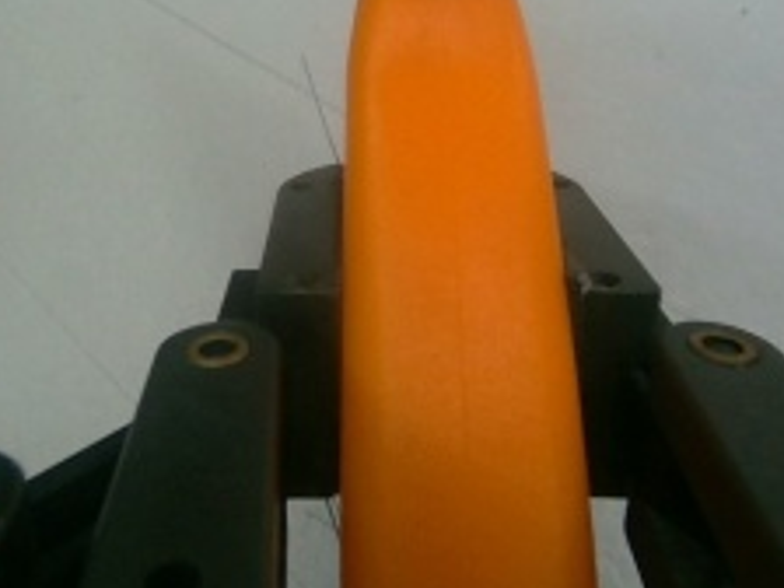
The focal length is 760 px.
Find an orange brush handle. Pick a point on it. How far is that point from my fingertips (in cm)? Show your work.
Where the fingertips would meet: pixel (415, 243), depth ≈ 11.2 cm
Orange brush handle: pixel (463, 432), depth ≈ 7.0 cm
Ahead = object depth - fingertip depth = 7.0 - 11.2 = -4.2 cm
Right of the fingertips ≈ 0.1 cm
Down from the fingertips ≈ 1.5 cm
Distance = √(ahead² + right² + down²) = √((-4.2)² + 0.1² + 1.5²) = 4.5 cm
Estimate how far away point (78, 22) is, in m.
0.261
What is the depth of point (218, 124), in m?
0.221
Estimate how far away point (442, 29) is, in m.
0.091
